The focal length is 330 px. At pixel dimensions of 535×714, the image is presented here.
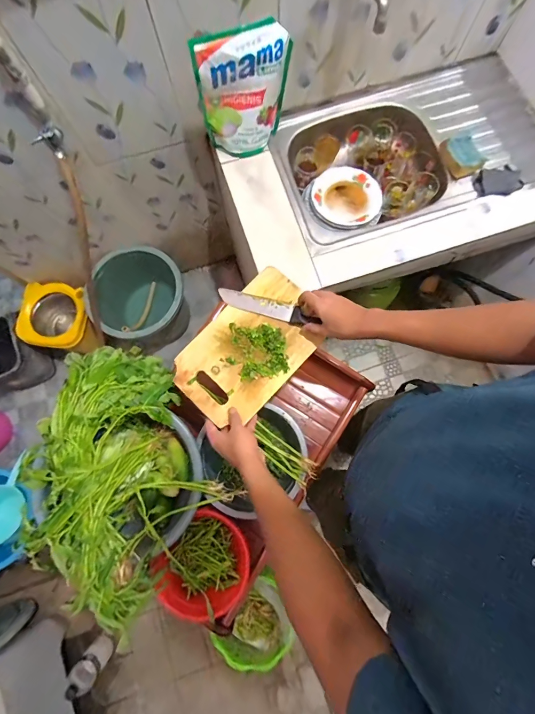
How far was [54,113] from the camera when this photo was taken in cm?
70.6

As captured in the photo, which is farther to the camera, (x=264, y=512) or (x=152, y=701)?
(x=152, y=701)

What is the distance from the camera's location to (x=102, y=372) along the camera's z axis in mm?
656

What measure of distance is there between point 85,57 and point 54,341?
90.7 cm

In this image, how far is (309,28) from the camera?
0.703 m

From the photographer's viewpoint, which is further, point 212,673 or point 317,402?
point 212,673

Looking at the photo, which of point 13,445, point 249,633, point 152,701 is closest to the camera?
point 249,633

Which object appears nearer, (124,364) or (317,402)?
(124,364)

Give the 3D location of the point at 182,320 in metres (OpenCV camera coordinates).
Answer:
(-0.383, -0.162, 1.498)

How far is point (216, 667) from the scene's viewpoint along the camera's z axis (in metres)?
1.213

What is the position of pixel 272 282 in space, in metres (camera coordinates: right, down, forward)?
(0.010, -0.147, 0.660)

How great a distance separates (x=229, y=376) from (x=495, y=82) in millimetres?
1051

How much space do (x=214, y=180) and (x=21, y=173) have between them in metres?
0.500

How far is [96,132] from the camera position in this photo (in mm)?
777

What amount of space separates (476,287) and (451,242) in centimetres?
41.4

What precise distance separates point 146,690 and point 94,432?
3.883 ft

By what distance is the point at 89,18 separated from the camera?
1.932 feet

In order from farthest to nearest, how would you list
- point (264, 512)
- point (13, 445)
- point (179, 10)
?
point (13, 445) → point (179, 10) → point (264, 512)

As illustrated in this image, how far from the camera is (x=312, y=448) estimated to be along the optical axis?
784mm

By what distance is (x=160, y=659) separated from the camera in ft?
3.857

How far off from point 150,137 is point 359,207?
0.557 meters

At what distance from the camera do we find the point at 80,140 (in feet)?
2.555

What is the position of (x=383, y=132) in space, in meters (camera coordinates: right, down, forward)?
(0.310, -0.602, 0.894)
